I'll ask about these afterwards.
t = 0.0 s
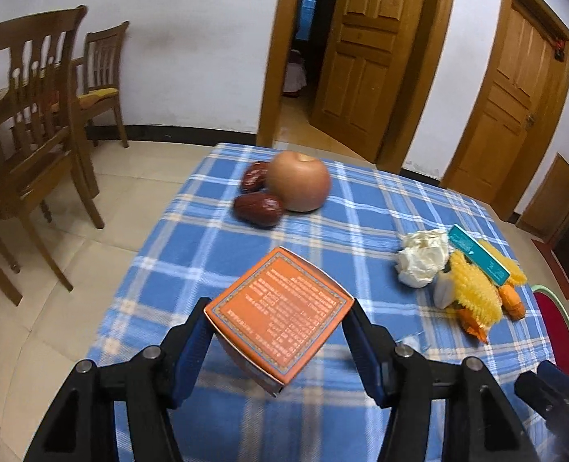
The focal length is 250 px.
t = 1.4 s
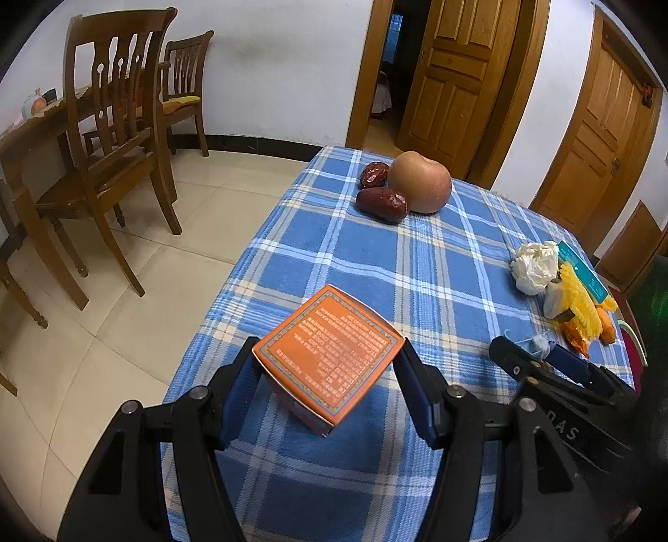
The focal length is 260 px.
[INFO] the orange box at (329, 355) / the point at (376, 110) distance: 338 cm
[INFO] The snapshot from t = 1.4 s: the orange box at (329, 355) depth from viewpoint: 9 cm
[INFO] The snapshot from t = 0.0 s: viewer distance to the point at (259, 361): 8 cm
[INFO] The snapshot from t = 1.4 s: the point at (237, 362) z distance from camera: 9 cm
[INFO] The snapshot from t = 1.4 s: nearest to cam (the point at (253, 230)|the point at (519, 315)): The point at (519, 315)
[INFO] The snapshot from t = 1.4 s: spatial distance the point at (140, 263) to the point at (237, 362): 107 cm
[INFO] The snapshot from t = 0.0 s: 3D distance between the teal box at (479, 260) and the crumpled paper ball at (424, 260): 8 cm
